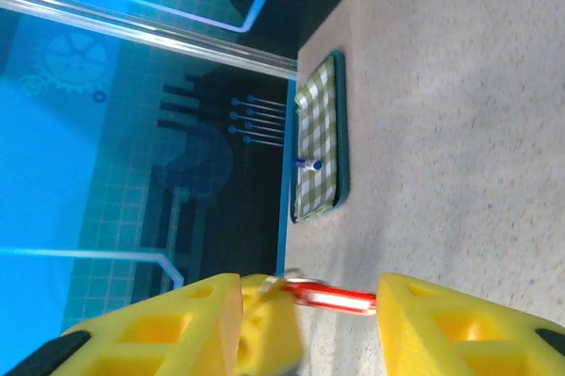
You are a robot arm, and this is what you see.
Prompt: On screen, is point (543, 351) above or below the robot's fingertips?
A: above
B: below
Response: B

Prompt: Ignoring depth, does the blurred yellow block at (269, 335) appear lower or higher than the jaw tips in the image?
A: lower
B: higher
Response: A

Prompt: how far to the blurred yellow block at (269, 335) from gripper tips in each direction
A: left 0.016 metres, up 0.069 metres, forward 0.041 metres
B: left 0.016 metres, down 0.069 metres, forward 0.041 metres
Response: B

